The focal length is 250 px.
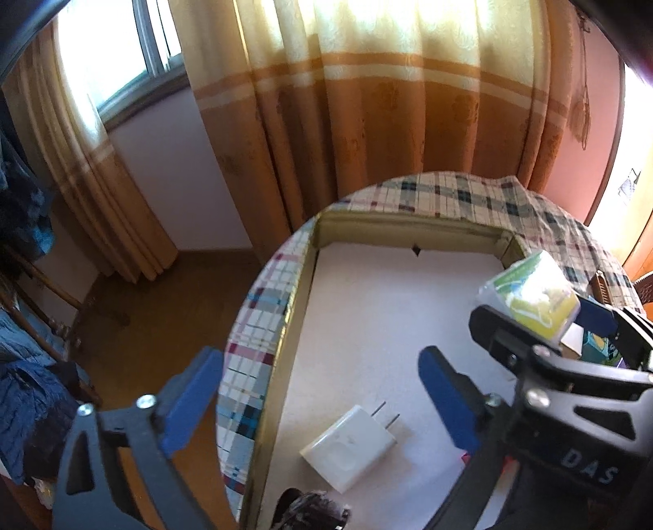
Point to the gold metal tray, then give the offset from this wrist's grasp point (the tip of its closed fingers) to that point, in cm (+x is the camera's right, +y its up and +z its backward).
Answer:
(408, 229), offset (8.3, 8.0, -8.7)

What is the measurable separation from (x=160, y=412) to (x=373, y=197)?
309mm

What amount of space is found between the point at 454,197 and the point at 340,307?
0.232 meters

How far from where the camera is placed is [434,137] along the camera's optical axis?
498 mm

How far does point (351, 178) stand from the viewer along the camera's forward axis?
0.596 meters

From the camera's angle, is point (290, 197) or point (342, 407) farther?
point (290, 197)

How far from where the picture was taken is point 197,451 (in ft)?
2.072

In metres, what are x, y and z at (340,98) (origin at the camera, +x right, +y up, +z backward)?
(0.047, 0.392, -0.438)

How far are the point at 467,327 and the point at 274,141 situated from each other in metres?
0.588

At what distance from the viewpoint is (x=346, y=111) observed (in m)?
0.465

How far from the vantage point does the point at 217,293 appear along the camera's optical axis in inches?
39.95

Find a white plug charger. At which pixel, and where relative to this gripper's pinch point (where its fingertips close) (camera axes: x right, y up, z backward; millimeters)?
(350, 447), offset (18, -59, 14)

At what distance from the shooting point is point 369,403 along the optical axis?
0.151m

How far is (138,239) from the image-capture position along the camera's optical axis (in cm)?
91.5

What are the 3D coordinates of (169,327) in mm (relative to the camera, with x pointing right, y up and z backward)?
(-661, -212, -941)

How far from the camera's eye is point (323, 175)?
2.008 feet

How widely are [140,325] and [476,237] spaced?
4.223 feet

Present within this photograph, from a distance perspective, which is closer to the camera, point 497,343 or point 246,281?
point 497,343

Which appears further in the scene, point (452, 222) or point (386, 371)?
point (452, 222)
